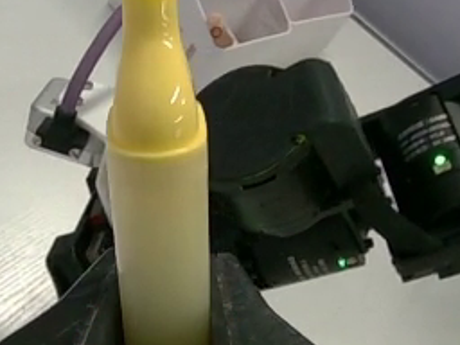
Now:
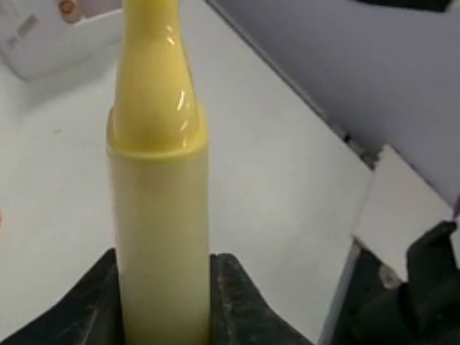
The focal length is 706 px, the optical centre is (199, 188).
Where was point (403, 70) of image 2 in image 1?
out of view
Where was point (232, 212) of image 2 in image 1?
hidden
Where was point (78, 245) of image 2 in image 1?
hidden
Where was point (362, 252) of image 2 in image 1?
out of view
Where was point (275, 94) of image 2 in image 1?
hidden
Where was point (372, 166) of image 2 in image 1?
out of view
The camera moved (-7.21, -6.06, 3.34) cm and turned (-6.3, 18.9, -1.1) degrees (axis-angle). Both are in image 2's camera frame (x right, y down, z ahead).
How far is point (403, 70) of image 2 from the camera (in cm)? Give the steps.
In image 1: out of view, so can't triangulate
Depth by eye ≈ 79.6 cm
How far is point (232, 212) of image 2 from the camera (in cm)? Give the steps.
In image 1: hidden, so can't triangulate
Depth by eye ≈ 62.2 cm
